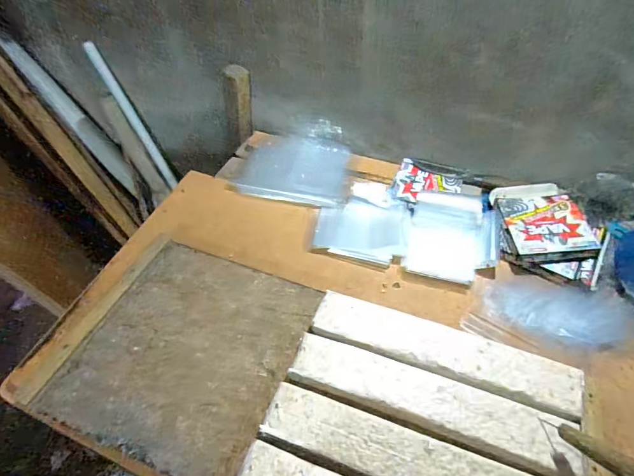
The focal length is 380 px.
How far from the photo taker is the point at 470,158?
0.801 meters

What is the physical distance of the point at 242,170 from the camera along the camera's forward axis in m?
0.915

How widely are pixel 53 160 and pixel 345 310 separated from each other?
1192 mm

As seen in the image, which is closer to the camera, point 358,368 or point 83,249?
point 358,368

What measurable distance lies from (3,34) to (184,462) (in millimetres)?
1186

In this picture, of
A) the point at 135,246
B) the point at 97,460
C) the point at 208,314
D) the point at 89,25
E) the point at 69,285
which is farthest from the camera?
the point at 69,285

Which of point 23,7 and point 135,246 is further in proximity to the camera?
point 23,7

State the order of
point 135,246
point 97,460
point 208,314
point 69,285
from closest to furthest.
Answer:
point 97,460
point 208,314
point 135,246
point 69,285

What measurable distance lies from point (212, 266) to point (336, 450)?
380mm

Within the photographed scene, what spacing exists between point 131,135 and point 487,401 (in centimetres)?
115.8

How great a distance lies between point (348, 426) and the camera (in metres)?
0.485

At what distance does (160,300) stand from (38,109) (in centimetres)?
89.8

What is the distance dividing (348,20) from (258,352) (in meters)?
0.617

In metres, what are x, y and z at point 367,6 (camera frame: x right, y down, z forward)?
(0.090, -0.413, 0.686)

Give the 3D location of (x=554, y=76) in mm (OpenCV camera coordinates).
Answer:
(388, -264, 628)

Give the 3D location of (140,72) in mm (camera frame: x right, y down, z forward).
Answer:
(-484, -454, 1054)

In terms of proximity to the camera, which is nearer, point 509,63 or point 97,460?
point 97,460

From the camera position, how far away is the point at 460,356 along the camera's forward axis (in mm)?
542

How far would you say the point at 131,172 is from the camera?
131.5cm

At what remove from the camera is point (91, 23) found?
37.73 inches

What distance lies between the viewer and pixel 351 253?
29.17 inches

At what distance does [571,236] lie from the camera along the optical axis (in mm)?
682

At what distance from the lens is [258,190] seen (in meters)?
0.868
